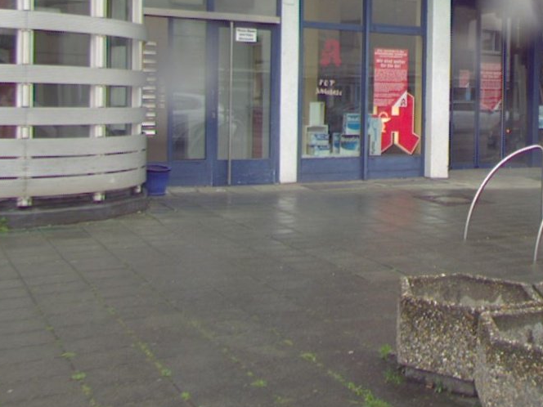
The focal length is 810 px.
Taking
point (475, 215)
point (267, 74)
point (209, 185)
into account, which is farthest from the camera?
point (267, 74)

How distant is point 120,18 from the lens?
8.30 meters

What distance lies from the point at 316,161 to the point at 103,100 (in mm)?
4101

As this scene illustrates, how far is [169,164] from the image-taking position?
10696 millimetres

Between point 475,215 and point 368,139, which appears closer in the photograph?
point 475,215

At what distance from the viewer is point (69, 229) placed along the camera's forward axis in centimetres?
778

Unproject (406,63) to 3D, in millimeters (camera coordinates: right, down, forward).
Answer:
(2060, -2049, 12125)

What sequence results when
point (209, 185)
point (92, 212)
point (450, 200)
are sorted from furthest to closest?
point (209, 185) → point (450, 200) → point (92, 212)

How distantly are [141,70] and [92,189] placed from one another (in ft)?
6.08

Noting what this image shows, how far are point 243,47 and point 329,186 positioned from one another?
2959 millimetres

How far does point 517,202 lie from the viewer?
9946mm

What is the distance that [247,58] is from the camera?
499 inches

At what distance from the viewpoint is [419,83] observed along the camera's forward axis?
12478 mm

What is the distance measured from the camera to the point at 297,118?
45.7 ft

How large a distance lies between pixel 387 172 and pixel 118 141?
4925 millimetres

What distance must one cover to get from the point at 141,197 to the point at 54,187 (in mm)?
1088

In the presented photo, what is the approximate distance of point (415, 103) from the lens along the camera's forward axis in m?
12.4

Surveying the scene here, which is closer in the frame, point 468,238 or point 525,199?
point 468,238

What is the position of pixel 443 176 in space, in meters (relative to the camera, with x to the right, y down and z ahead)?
(2.66, -0.39, 12.35)

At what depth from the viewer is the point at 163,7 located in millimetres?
12037

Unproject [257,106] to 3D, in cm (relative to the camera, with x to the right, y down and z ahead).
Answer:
(-20, -145, 1269)

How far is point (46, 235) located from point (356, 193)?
4.20 meters

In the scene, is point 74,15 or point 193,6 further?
point 193,6
